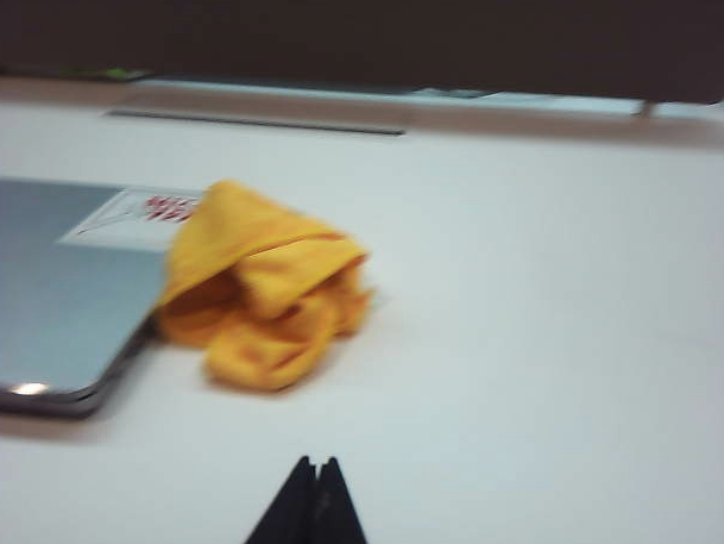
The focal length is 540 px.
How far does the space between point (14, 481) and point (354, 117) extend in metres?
0.555

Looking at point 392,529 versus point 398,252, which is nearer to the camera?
point 392,529

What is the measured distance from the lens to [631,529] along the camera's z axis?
231 millimetres

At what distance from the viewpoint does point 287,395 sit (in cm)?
29.2

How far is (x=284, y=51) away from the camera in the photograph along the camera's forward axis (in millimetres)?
731

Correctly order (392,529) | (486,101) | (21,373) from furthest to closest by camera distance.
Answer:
(486,101)
(21,373)
(392,529)

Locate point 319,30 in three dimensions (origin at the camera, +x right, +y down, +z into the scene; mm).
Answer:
(-56, -315, 708)

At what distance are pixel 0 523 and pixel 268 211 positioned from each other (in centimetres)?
21.1

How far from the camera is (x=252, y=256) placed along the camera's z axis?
0.323 m

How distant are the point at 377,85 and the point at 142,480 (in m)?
0.618

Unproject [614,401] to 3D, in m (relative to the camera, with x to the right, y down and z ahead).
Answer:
(0.137, 0.070, 0.293)

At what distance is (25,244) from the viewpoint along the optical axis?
381 millimetres

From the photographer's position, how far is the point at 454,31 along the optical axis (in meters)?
0.685

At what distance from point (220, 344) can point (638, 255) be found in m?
0.323

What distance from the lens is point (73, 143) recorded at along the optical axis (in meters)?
0.597

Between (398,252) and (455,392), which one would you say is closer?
(455,392)

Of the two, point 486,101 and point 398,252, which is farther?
point 486,101

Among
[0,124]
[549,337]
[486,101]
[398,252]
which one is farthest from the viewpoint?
[486,101]

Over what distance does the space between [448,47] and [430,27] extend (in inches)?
1.31

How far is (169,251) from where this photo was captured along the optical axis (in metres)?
0.349

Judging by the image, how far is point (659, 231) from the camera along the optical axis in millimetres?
456

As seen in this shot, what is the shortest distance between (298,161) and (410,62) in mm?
255

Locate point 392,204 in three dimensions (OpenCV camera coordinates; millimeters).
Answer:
(28, -62, 490)
